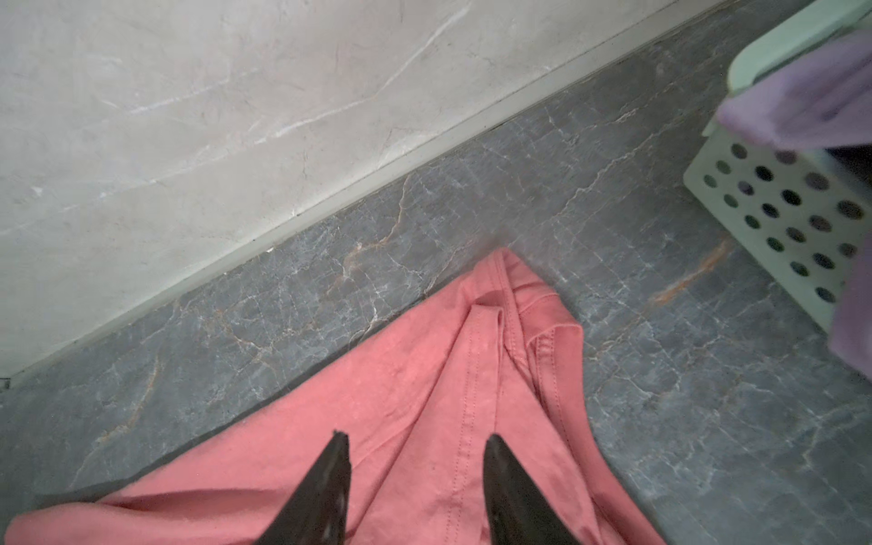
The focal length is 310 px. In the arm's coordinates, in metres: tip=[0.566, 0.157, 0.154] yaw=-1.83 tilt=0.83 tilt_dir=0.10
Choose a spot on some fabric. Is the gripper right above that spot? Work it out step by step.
Fabric: pixel (470, 369)
Where the gripper would land: (481, 405)
Gap right in the picture ≈ -0.005 m
Gap up in the picture ≈ 0.022 m
Picture right, in the arm's axes = (cos(yaw), sin(yaw)) = (cos(-1.83), sin(-1.83)) = (-0.256, -0.967)
Picture up, in the arm's axes = (-sin(yaw), cos(yaw)) = (0.967, -0.256)
Move = gap right × picture right + gap up × picture up = -0.005 × (-0.256, -0.967) + 0.022 × (0.967, -0.256) = (0.023, -0.001) m
New position = tip + move = (0.566, 0.157) + (0.023, -0.001) = (0.589, 0.156) m
Length of the move = √(0.023² + (-0.001)²) = 0.023 m
Lined up (within 0.02 m)? 0.023 ≥ 0.02, so no
